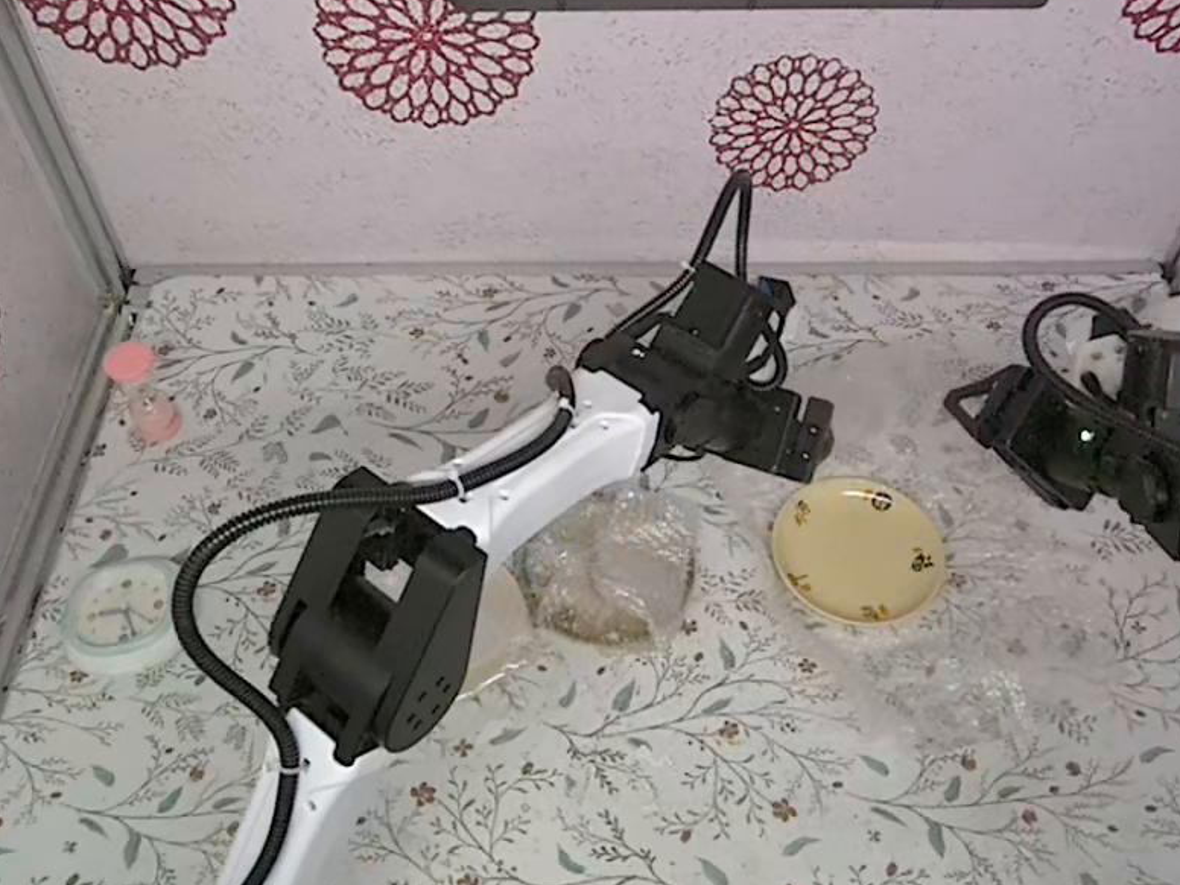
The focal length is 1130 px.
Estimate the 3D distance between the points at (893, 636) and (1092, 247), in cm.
56.3
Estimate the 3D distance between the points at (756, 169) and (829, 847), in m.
0.67
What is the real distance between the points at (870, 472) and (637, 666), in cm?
30.0
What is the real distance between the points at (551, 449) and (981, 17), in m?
0.68
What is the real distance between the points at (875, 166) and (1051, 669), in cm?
53.5
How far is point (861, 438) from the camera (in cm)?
109.5
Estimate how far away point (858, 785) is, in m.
0.89
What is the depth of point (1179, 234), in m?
1.25
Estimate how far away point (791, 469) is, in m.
0.87
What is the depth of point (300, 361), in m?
1.17
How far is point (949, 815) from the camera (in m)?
0.87
